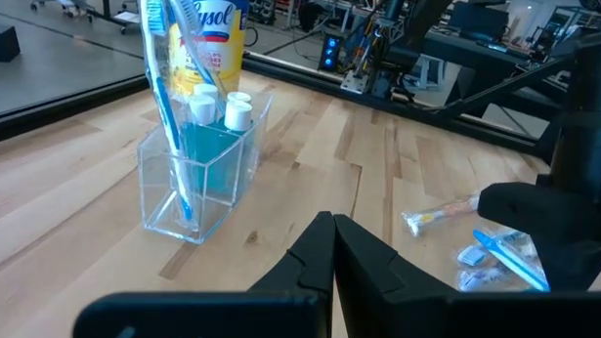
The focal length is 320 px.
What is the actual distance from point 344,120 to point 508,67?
626 millimetres

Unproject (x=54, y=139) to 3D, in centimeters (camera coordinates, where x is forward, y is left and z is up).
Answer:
(34.1, 26.6, 3.2)

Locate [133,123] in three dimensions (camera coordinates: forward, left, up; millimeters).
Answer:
(408, 215, 58)

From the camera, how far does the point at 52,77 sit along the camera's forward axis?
8.177 ft

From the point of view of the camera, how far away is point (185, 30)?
0.878 feet

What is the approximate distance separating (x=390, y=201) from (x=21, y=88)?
9.384 ft

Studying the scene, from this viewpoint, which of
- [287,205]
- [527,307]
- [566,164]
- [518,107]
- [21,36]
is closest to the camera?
[527,307]

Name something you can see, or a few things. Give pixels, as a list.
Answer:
- see-through cup [198, 173]

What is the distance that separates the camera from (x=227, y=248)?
264 mm

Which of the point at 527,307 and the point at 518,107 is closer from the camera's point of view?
the point at 527,307

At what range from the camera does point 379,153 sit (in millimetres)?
491

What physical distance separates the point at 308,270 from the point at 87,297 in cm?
20.6

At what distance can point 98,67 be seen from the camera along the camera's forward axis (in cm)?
283.0

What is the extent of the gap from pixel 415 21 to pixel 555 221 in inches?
17.94

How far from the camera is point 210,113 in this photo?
0.272 metres

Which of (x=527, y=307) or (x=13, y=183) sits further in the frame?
(x=13, y=183)

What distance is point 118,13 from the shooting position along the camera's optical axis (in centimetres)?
373.2

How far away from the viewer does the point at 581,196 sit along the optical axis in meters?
0.216
